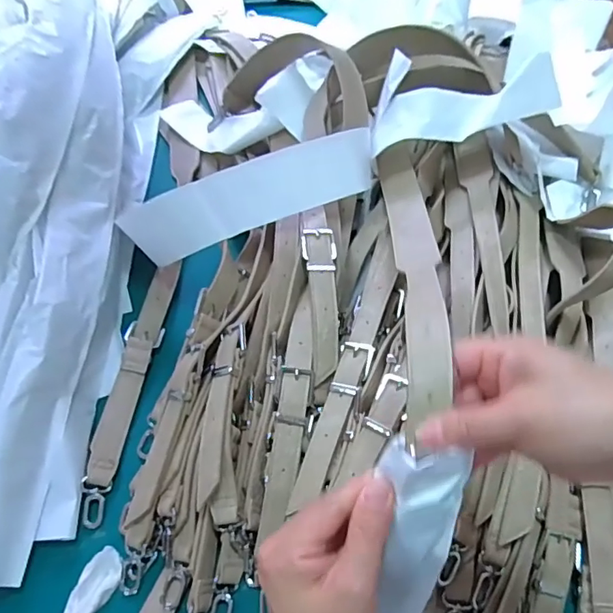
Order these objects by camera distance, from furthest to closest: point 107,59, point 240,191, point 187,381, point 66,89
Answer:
point 107,59 > point 66,89 > point 240,191 > point 187,381

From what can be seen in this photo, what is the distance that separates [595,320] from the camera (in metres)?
0.508

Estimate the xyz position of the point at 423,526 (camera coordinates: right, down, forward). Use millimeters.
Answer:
(62, 116, 245)

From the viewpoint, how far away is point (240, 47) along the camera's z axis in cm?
82.5

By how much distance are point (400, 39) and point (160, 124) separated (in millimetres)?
344

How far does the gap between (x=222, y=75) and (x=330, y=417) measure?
591mm

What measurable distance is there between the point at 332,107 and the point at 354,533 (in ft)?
1.648

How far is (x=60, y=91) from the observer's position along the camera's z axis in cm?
58.4

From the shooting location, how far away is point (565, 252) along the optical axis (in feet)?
1.850

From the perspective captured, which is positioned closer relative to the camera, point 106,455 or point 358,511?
point 358,511

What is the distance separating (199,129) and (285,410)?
0.482 metres

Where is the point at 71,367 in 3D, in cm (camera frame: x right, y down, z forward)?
(-21.5, 6.1, 48.6)

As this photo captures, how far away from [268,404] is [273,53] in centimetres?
45.3

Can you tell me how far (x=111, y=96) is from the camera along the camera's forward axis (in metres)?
0.646

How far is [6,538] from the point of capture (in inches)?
15.99

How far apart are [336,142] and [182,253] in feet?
0.647

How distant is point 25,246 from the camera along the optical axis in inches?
19.77

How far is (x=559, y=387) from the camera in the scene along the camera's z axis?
8.71 inches

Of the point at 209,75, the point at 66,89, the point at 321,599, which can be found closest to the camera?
the point at 321,599

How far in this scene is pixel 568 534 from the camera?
0.377 m

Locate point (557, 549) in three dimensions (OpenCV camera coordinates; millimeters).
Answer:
(206, 199, 366)

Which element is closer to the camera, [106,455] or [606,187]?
[106,455]

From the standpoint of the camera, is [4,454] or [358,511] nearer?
[358,511]
